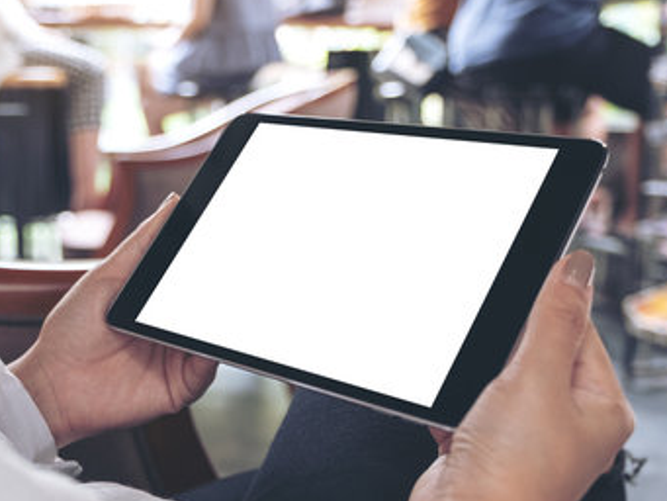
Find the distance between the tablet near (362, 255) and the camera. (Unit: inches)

That's 23.9 inches.

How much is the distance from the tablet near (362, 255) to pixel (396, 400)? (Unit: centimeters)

I'd say 7.1 centimeters.

